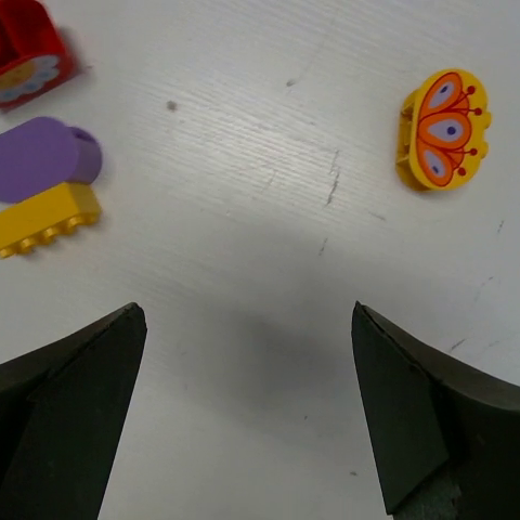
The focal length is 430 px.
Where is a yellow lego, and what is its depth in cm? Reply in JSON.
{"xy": [52, 213], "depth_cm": 24.1}
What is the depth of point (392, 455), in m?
0.103
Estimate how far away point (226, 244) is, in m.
0.271
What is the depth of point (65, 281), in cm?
27.9
